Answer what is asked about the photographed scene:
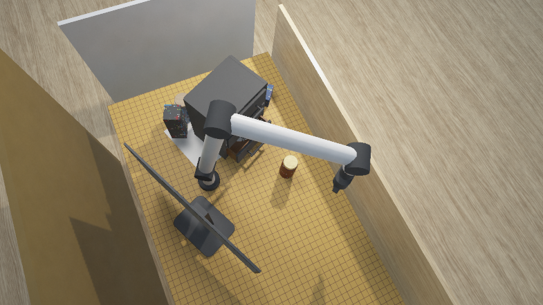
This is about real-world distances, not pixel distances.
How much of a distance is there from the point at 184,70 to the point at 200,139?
56.6 centimetres

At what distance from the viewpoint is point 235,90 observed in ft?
4.076

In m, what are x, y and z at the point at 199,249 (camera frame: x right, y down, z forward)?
(-0.293, 0.394, 1.333)

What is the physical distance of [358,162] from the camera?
924 millimetres

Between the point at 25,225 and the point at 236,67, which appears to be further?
the point at 236,67

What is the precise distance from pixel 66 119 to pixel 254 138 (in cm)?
100.4

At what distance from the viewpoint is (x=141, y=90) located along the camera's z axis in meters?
1.855

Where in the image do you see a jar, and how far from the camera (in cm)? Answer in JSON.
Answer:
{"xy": [288, 167], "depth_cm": 135.1}

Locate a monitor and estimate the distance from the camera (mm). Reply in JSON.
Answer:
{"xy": [195, 227], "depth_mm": 1362}

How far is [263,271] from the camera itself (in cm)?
133.4

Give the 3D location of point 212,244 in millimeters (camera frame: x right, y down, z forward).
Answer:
(-244, 378, 1344)

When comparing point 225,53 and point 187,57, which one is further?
point 225,53

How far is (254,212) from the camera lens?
1.415 m

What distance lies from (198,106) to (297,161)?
45.3 centimetres

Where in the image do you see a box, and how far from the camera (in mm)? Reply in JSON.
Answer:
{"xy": [175, 121], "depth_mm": 1336}

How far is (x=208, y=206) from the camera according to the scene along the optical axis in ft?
4.583

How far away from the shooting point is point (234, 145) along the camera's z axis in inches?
58.86

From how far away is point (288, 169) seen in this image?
136.5 cm

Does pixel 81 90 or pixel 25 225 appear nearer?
pixel 25 225

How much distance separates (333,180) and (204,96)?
56.2 cm
